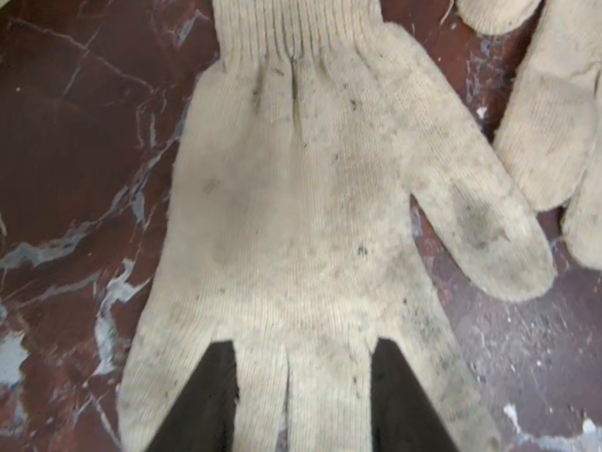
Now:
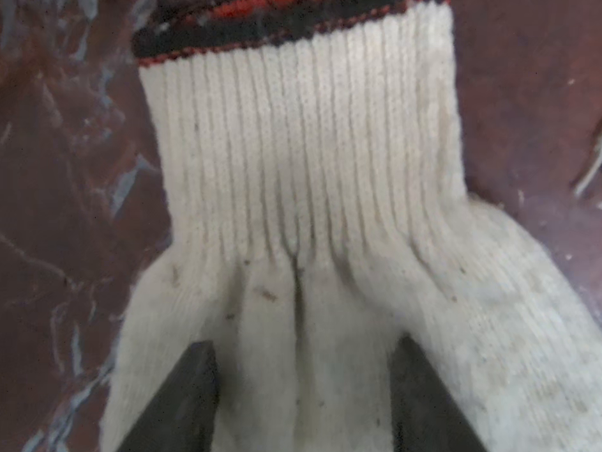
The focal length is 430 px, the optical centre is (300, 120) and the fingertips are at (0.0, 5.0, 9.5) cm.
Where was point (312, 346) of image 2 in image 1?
[301, 102]
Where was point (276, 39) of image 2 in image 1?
out of view
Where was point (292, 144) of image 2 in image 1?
out of view
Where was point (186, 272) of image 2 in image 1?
[230, 67]
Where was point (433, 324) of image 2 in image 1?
[368, 90]
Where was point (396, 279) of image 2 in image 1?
[347, 64]
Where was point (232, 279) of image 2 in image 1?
[257, 71]
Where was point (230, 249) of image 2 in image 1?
[255, 54]
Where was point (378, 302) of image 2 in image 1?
[338, 79]
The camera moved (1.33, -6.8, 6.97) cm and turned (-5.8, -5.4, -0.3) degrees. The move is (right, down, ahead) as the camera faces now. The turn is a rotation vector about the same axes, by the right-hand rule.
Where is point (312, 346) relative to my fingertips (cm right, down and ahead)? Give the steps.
Same point in image 1: (301, 102)
Lens distortion: small
Without the rotation = (301, 102) rotated by (5.8, 5.4, 0.3) degrees = (342, 58)
Parallax in y = 58 - 346 = -288 px
Pixels from centre = 58 - 120 = -62 px
Depth = (focal length * move down - pixels from centre * move ahead) / parallax = (430 * (-6.8) - (-62) * 6.97) / (-288) = (-2924 - (-432.14)) / (-288) = -2491.86 / (-288) = 8.7 cm
Right of the camera ~ 0.2 cm
Down from the camera ~ 4.2 cm
Offset = (right, down, depth) - fingertips = (0.2, 4.2, 8.7) - (0.0, 5.0, 9.5) = (0.2, -0.8, -0.8) cm
Between the fingers? maybe
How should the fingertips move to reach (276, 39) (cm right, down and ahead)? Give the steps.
Same point in image 1: out of view, so can't triangulate
Depth by eye ~ 9.1 cm
Right of the camera = (x - centre x) * depth / focal length = (276 - 300) * 9.1 / 430 = -0.5 cm
Down from the camera = (y - centre y) * depth / focal length = (39 - 120) * 9.1 / 430 = -1.7 cm
Offset = (right, down, depth) - fingertips = (-0.5, -1.7, 9.1) - (0.0, 5.0, 9.5) = (-0.5, -6.7, -0.4) cm
Between the fingers? no
